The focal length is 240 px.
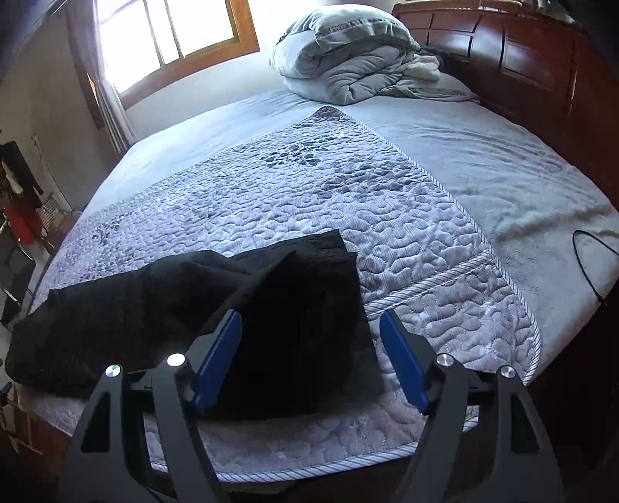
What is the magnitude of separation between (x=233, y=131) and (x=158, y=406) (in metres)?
0.921

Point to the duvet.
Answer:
(344, 53)

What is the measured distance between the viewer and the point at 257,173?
47.5 centimetres

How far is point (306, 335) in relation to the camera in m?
0.177

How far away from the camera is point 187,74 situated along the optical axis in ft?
3.974

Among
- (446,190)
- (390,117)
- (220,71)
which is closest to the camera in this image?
(446,190)

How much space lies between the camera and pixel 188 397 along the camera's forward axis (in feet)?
0.199

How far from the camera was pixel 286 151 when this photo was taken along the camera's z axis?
52.4 centimetres

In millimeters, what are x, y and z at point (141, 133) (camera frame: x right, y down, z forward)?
(-1344, -964, 1340)

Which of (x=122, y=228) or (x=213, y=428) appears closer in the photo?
(x=213, y=428)

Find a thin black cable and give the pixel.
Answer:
(579, 263)

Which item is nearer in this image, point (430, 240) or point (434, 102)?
point (430, 240)

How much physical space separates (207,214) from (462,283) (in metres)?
0.411

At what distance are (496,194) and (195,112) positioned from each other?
72.76 inches

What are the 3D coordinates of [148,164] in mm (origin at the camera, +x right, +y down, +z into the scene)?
(-704, -393, 797)

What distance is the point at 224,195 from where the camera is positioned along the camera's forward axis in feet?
1.435

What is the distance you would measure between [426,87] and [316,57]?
428 millimetres

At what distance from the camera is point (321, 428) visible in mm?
164

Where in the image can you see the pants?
[174,309]

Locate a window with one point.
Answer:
(174, 30)

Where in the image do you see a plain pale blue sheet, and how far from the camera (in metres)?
(503, 154), 0.373 metres

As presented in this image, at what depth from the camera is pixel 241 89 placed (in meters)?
1.352

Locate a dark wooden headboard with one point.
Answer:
(503, 50)
